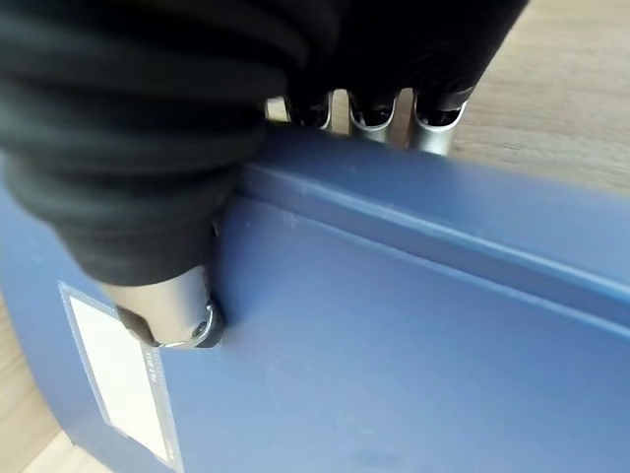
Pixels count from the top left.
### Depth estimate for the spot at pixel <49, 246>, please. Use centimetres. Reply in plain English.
From where the picture was taken, the spot at pixel <49, 246> is about 13cm away.

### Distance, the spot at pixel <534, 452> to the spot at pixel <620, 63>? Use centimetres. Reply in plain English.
The segment joining the spot at pixel <534, 452> and the spot at pixel <620, 63> has a length of 14cm.

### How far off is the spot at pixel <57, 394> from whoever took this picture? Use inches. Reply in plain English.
The camera is separated from the spot at pixel <57, 394> by 8in.

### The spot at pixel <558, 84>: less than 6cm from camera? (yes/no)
No.

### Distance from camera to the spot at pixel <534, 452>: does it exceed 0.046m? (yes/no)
Yes.

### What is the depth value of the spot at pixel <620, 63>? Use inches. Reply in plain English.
From where the picture was taken, the spot at pixel <620, 63> is about 4in away.

